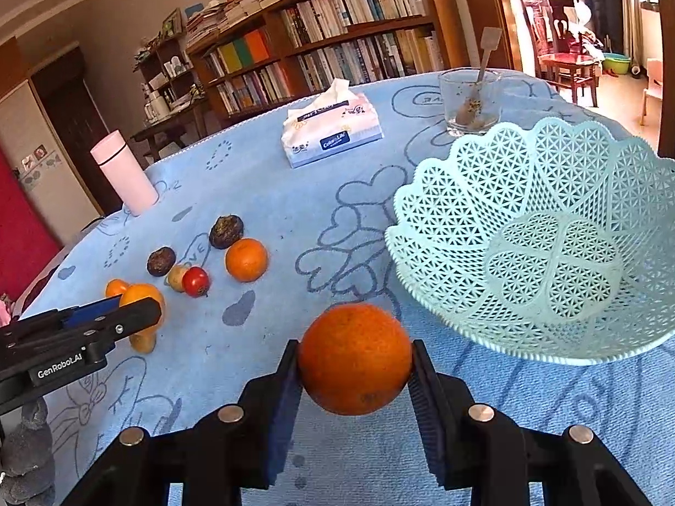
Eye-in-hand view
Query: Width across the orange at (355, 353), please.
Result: Maybe 3.6 centimeters.
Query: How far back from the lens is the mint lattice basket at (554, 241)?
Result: Depth: 21.5 centimeters.
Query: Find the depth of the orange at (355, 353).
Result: Approximately 9.9 centimeters.
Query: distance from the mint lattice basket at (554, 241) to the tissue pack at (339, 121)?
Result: roughly 29.7 centimeters
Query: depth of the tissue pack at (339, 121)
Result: 40.2 centimeters or so.
